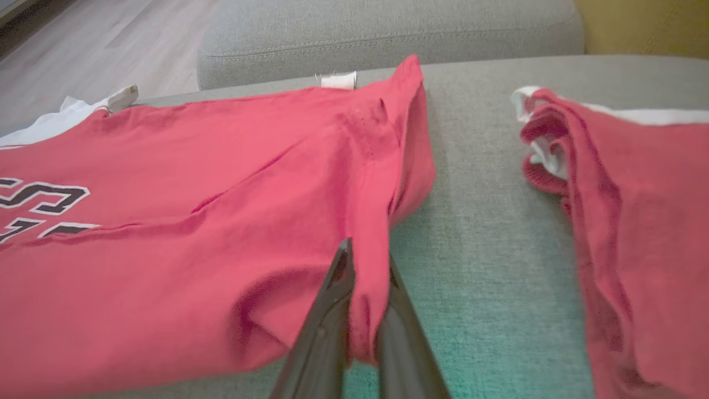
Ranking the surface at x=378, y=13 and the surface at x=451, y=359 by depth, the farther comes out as the surface at x=378, y=13.
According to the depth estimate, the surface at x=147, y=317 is 10.8 centimeters from the camera.
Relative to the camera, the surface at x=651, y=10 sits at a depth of 30.9 centimeters.
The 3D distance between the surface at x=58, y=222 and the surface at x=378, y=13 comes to 38.2 centimeters.
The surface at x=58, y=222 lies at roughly 15.9 centimeters from the camera.
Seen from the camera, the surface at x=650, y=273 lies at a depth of 8.4 centimeters.
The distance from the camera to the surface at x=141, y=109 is 23.5 centimeters.
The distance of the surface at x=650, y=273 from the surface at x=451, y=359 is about 7.3 centimeters.
